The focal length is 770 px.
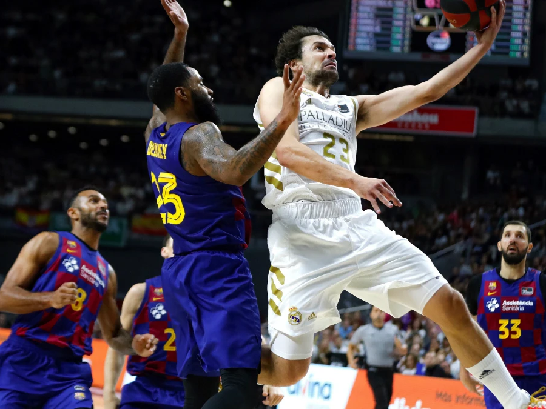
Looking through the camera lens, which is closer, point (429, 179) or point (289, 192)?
point (289, 192)

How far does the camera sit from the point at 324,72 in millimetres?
4400

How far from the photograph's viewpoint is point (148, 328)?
5.99 metres

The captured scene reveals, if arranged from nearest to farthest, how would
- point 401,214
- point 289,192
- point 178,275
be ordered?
point 178,275 → point 289,192 → point 401,214

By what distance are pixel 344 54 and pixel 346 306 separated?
5.71 meters

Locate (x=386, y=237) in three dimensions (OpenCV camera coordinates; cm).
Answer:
(61, 18, 415)

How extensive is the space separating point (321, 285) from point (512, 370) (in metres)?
3.01

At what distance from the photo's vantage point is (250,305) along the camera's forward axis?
137 inches

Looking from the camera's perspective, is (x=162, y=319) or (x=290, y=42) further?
(x=162, y=319)

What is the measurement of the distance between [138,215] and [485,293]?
15.5 metres

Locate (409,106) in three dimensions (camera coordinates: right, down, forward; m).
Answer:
(0.79, -0.57, 4.52)

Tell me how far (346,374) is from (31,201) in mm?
14881

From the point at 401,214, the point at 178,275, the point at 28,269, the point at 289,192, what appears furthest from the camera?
the point at 401,214

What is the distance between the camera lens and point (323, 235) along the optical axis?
4106mm

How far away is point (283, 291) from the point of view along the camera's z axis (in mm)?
4083

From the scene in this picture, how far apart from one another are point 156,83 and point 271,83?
0.84 m

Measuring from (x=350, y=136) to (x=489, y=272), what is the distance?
9.63 ft

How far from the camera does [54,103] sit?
21.0 meters

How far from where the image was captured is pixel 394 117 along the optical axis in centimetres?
466

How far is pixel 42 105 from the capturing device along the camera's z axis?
2106 cm

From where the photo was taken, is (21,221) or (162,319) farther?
(21,221)

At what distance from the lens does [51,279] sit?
5.07 metres

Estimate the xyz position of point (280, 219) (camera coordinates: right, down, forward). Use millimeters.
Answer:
(42, 84, 4290)
